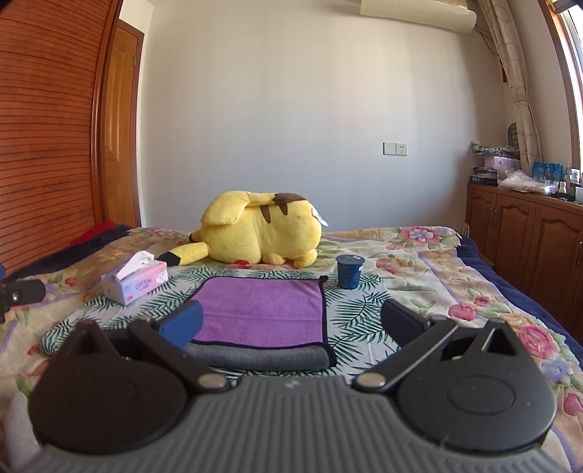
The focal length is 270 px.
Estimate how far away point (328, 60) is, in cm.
150.0
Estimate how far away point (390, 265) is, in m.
0.771
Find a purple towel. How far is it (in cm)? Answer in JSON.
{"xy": [250, 312], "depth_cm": 48.7}
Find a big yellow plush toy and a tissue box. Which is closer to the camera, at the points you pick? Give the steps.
Big yellow plush toy: at (272, 229), depth ≈ 79.3 cm
Tissue box: at (124, 291), depth ≈ 47.5 cm
Comparison: 47.5 < 79.3
Closer to the camera: tissue box
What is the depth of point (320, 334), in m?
0.421
